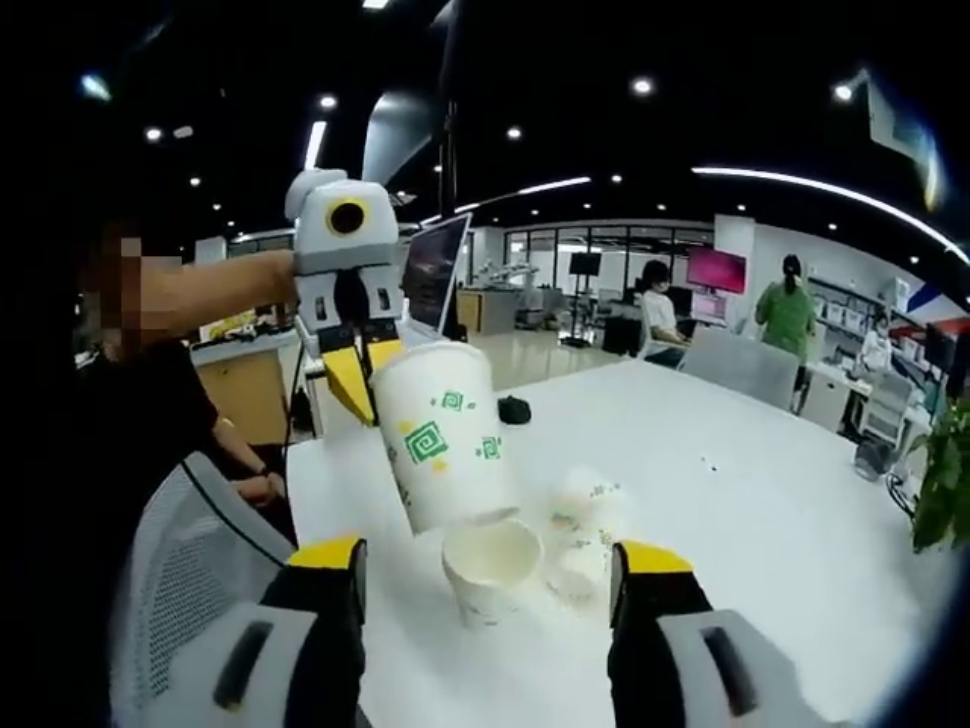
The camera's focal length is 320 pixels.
how wide would u say the cup at (432, 390) is
Approx. 0.054 m
What's the range from the camera to the cup at (432, 390)?
Approx. 0.141 m
what length is the cup at (432, 390)
Approx. 0.080 m
